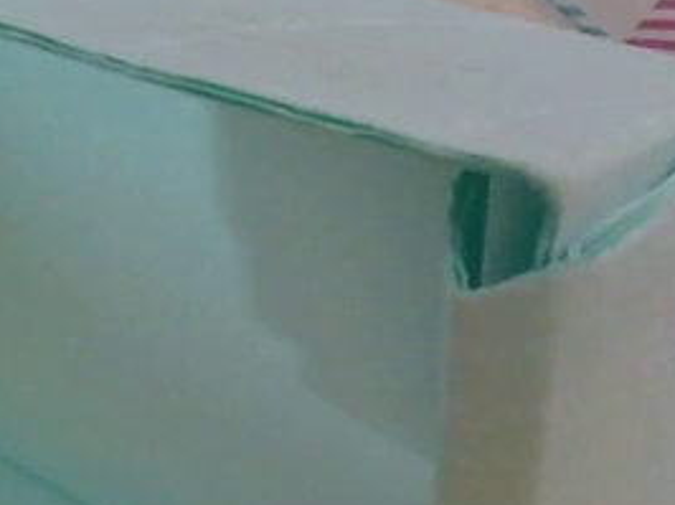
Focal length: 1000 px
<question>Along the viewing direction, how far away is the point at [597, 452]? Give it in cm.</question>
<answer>7.5</answer>
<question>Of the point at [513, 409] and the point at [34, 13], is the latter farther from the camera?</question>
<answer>Yes.</answer>
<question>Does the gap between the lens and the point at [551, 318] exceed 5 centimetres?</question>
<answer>Yes.</answer>
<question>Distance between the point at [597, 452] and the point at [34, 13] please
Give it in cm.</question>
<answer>6.7</answer>
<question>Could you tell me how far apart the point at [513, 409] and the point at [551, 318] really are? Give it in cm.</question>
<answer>0.7</answer>
